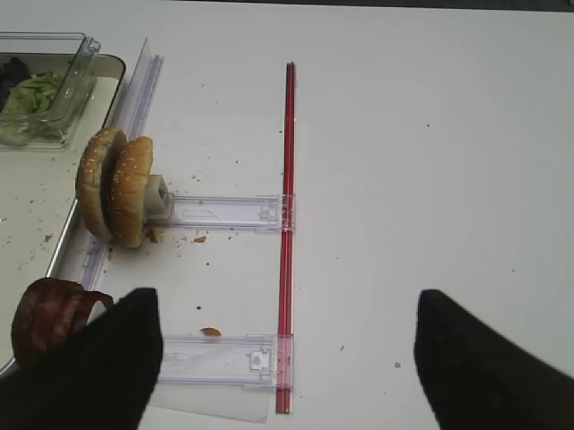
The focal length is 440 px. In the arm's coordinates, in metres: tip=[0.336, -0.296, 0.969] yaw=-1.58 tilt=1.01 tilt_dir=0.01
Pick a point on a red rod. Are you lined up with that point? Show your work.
Red rod: at (288, 232)
Going straight down, the gripper lands: below the image
Error right in the image: about -0.005 m
Error up in the image: about 0.168 m
Image right, in the arm's axes = (cos(yaw), sin(yaw)) = (cos(-1.58), sin(-1.58)) = (-0.009, -1.000)
Image up, in the arm's axes = (-sin(yaw), cos(yaw)) = (1.000, -0.009)
Move = error right * image right + error up * image up = -0.005 * (-0.009, -1.000) + 0.168 * (1.000, -0.009) = (0.168, 0.003) m
Goal = tip + move = (0.336, -0.296) + (0.168, 0.003) = (0.504, -0.293) m
Distance to move = sqrt(0.168^2 + 0.003^2) = 0.168 m
Lined up (within 0.02 m)? 0.168 >= 0.02, so no
